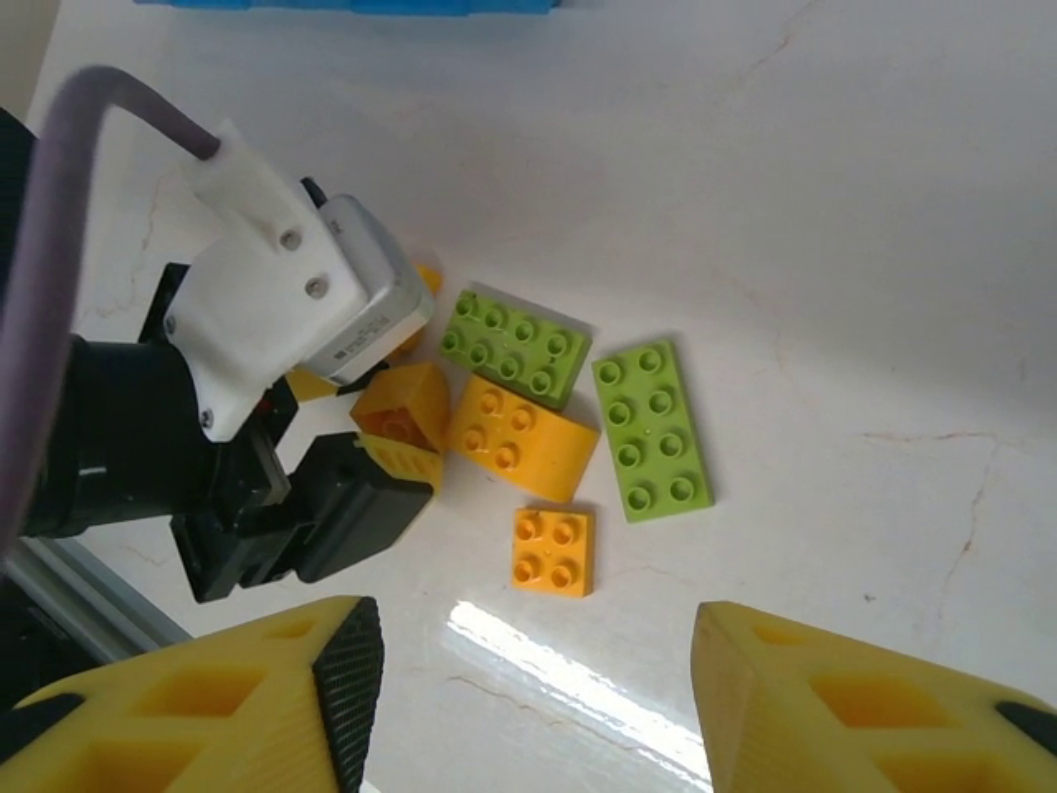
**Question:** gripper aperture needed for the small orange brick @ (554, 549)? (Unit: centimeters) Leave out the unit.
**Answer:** 3.3

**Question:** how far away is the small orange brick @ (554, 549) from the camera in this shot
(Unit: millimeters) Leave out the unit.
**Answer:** 253

